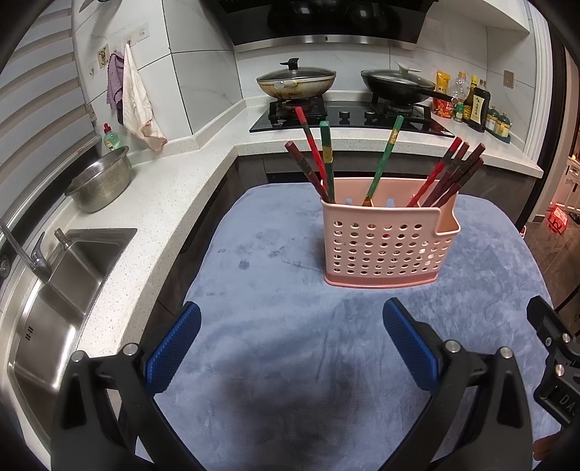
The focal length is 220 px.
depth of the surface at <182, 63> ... 19.4 inches.
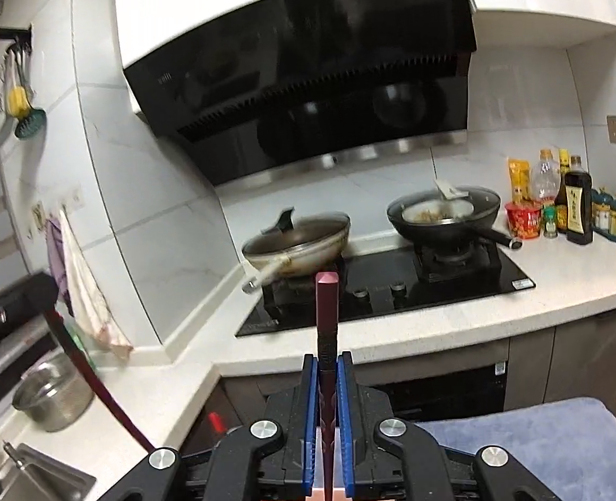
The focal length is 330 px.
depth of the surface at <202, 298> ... 39.1 inches.
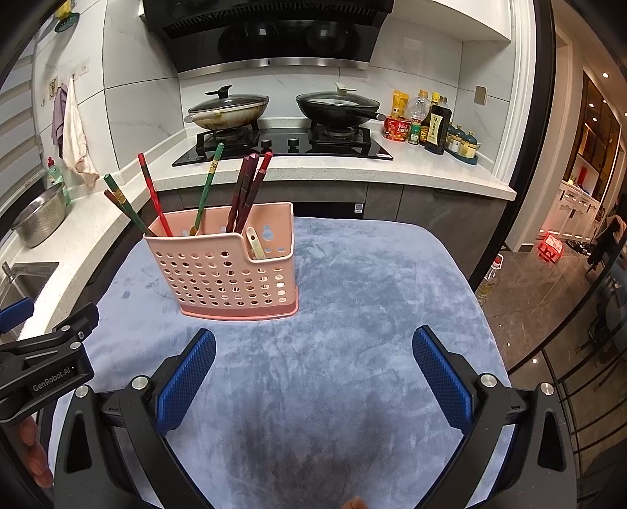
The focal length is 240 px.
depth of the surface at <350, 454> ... 7.8 inches.
